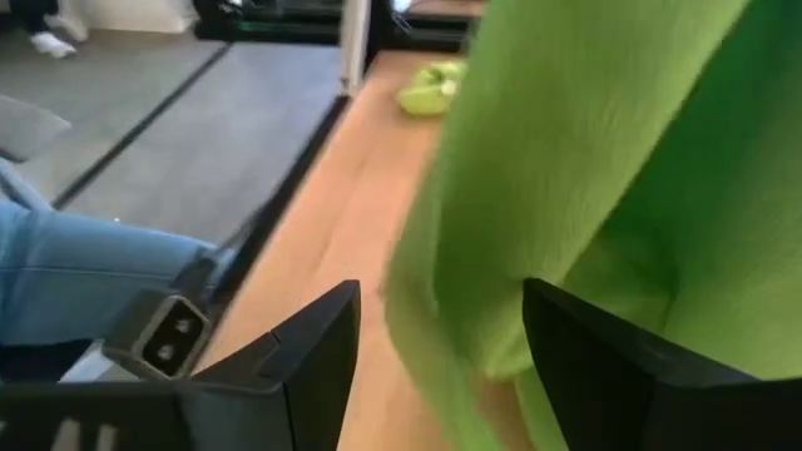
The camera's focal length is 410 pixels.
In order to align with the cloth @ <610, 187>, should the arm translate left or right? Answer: Right
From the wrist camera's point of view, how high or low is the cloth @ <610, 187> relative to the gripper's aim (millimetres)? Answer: 30 mm up
